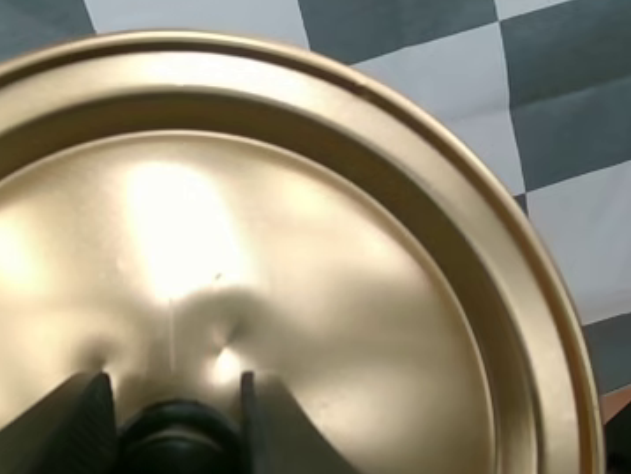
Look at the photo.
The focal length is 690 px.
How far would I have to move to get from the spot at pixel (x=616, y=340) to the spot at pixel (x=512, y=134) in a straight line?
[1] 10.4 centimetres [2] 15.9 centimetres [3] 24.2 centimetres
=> 3
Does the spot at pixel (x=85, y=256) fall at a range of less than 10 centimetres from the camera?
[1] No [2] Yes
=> 1
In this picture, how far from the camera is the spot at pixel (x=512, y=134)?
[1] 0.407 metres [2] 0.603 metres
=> 2
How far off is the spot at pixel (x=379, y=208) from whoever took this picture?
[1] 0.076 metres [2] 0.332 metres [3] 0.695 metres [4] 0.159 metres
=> 4
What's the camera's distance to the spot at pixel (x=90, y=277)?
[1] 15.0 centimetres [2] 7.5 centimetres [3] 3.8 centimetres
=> 1
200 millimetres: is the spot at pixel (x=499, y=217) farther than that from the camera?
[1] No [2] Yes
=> 1
